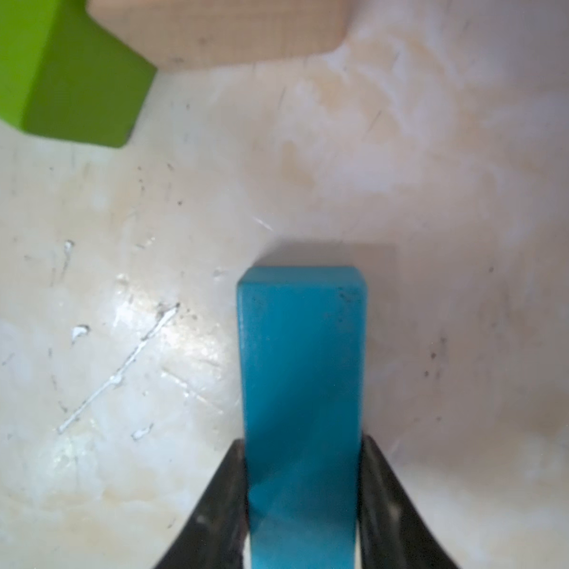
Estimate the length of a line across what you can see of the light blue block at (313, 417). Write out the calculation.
Real size ≈ 2.8 cm
Edges: (244, 417), (361, 417)
Size in the image = 361 − 244 = 117 px
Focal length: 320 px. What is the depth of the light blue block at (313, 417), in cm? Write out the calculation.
Distance = focal length × real size / size in the image = 320 × 2.8 / 117 = 7.7 cm
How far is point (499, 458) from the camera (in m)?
0.097
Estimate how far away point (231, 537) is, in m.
0.072
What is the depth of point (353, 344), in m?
0.074
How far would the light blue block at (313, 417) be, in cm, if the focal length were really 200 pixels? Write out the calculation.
Distance = focal length × real size / size in the image = 200 × 2.8 / 117 = 4.8 cm
